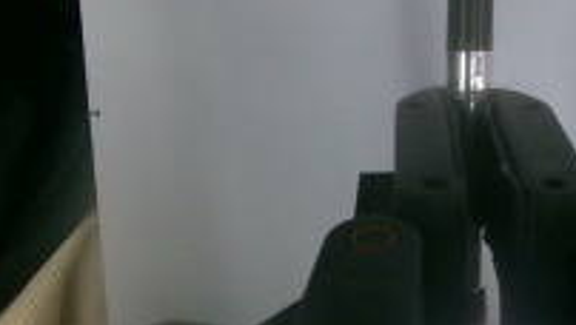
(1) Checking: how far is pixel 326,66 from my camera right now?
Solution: 6.6 inches.
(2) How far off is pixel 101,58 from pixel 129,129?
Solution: 0.9 inches.
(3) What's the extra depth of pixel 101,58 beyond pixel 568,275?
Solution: 4.5 inches.
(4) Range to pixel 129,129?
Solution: 7.3 inches.
